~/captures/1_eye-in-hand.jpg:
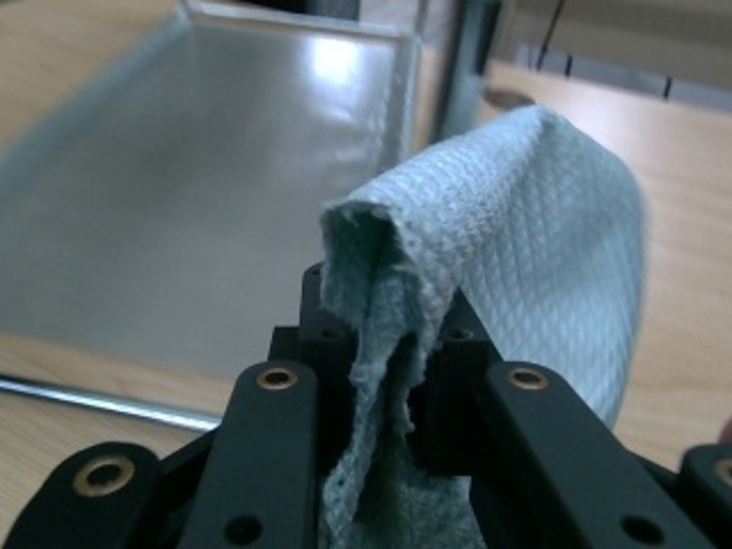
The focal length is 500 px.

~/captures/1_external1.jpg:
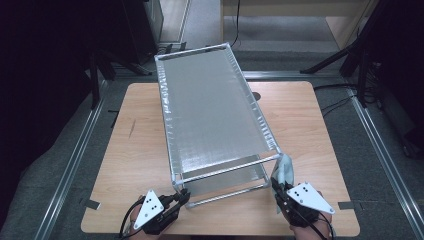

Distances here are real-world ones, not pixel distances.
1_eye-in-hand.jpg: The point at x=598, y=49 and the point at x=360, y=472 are 167.1 cm apart.
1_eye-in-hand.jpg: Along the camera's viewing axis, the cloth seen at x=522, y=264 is 12.6 cm out.
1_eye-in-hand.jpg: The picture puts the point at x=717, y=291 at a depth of 29.5 cm.
